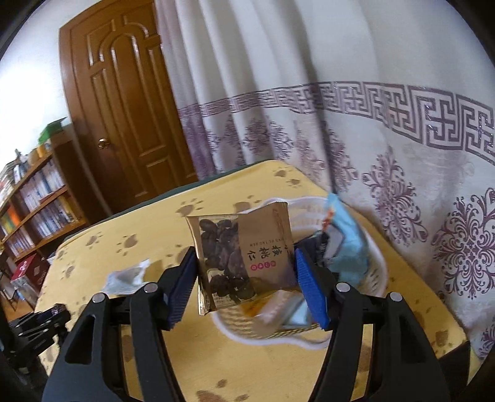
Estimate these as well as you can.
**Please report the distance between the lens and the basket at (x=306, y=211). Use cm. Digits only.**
24.4

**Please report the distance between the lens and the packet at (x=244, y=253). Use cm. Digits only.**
10.7

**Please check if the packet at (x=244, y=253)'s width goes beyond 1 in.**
Yep.

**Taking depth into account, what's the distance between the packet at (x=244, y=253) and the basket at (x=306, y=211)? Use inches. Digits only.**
6.3

